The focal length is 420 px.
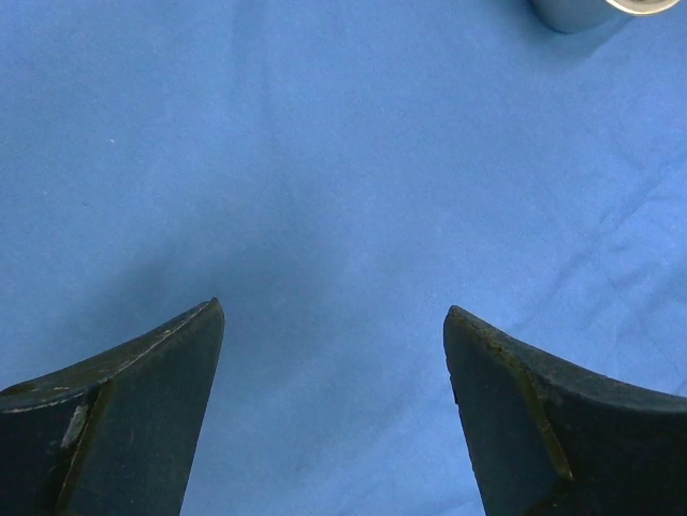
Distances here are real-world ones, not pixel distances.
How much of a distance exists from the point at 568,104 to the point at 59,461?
0.828ft

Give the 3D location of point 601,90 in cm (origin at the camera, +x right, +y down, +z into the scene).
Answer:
(14.1, -9.0, 22.0)

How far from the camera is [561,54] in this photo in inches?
8.42

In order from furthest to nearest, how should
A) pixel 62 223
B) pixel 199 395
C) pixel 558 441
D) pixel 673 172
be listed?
pixel 673 172
pixel 62 223
pixel 199 395
pixel 558 441

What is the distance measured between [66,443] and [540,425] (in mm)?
81

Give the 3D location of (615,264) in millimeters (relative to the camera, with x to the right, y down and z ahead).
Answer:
(159, 2, 236)

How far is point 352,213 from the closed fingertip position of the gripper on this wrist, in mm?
73

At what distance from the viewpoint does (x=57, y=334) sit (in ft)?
0.637

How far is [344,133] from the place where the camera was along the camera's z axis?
20.2cm

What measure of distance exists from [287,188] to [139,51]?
88 millimetres

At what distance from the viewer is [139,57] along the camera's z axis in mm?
183

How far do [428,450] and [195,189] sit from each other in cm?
18.5

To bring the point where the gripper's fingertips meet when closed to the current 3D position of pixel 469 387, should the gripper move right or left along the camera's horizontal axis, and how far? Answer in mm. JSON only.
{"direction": "right", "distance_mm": 40}

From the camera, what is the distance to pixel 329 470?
225 mm

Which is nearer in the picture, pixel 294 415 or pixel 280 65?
pixel 280 65

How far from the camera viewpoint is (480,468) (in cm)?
11.1

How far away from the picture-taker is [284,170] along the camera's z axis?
0.200 meters

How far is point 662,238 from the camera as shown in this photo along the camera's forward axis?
239 mm

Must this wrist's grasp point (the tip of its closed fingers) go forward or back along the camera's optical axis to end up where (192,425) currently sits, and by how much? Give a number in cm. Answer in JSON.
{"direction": "back", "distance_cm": 2.9}

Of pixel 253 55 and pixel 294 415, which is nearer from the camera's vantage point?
pixel 253 55

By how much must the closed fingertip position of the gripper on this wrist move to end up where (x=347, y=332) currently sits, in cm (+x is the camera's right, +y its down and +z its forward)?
(0.8, 1.8, 6.7)

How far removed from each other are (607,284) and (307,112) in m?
0.191

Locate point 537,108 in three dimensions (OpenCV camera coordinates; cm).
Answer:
(10.4, -7.9, 21.6)

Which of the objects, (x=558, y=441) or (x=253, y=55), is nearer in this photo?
(x=558, y=441)

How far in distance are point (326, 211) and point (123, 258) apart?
0.098m

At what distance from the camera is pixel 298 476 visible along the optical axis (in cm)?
22.3

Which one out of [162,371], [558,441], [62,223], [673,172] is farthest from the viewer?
[673,172]
